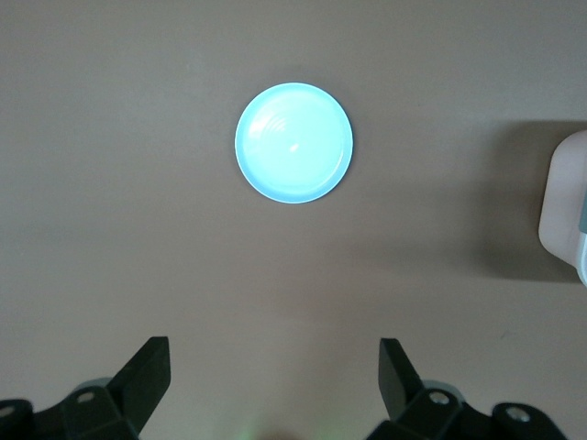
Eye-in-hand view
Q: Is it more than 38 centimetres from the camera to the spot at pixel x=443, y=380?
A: Yep
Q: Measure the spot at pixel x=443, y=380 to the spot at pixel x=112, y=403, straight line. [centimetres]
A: 66.9 centimetres
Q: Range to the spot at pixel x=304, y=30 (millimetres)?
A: 537 millimetres
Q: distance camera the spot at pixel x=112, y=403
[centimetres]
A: 10.3 centimetres
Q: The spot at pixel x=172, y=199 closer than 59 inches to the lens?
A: Yep
